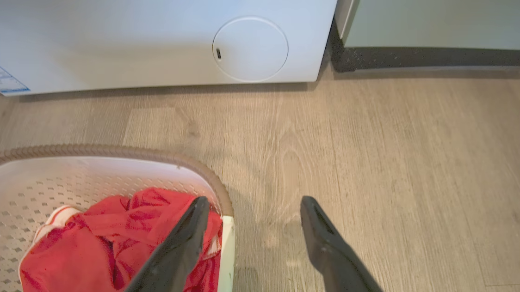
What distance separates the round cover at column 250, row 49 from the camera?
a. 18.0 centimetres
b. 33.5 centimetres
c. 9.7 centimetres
b. 33.5 centimetres
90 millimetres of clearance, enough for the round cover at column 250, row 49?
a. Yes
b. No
b. No
